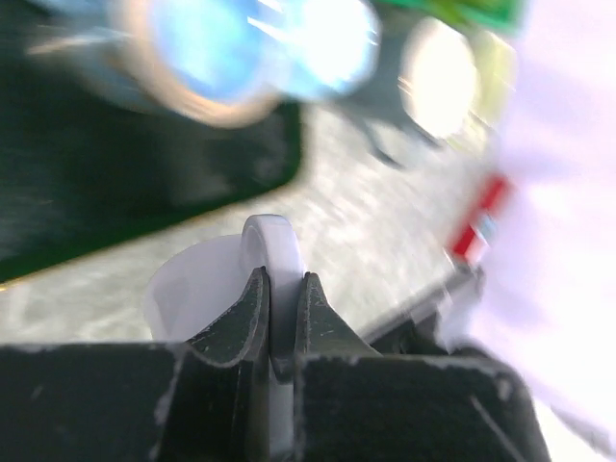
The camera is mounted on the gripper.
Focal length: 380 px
Question: Can you tell if the spot at 372,141 is closer to the camera than the spot at 187,360?
Options: No | Yes
Answer: No

Question: how far away is the spot at 577,411 from the camera in this shot
Options: 76 cm | 35 cm | 16 cm
Answer: 76 cm

Question: How far off is the spot at 224,92 from whoever took this picture?
Options: 41 cm | 19 cm
Answer: 19 cm

Question: distance from camera to the spot at 107,287?
Options: 131 cm | 80 cm | 30 cm | 49 cm
Answer: 30 cm

Question: What distance separates the spot at 368,273 from the camera?
Options: 54 cm | 25 cm | 116 cm
Answer: 54 cm

Question: Can you tell how far the spot at 170,194 is from the camera?
Options: 63 cm | 31 cm
Answer: 31 cm

